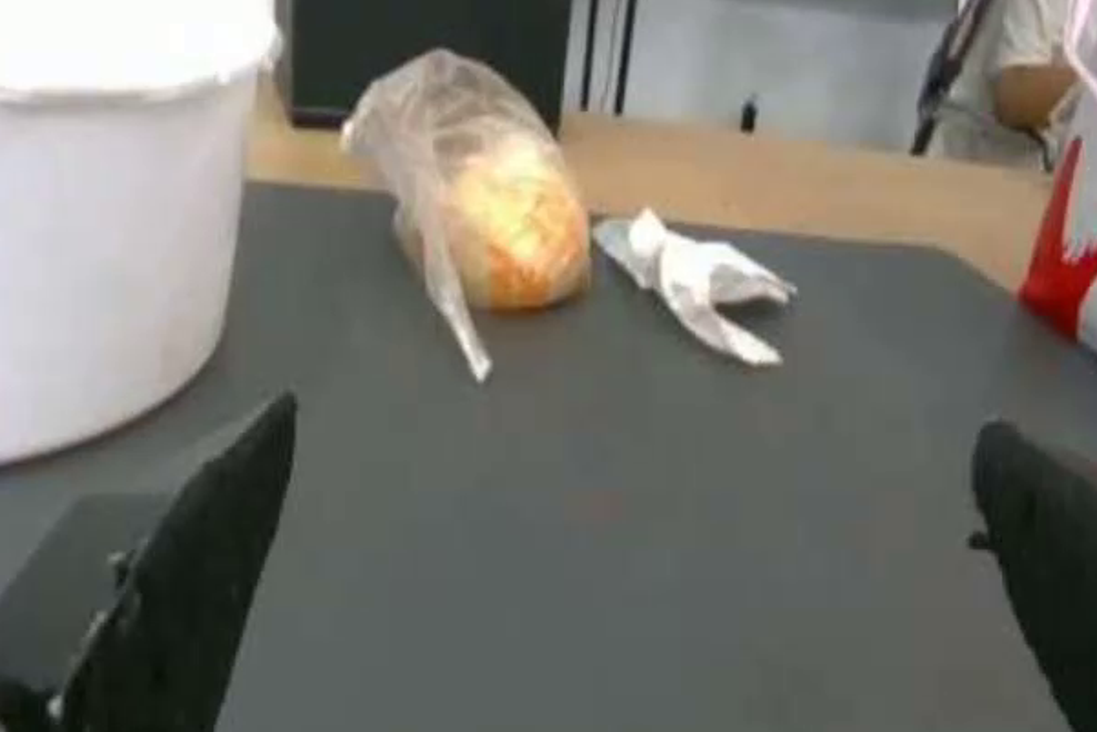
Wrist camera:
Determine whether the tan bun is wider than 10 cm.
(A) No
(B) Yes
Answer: A
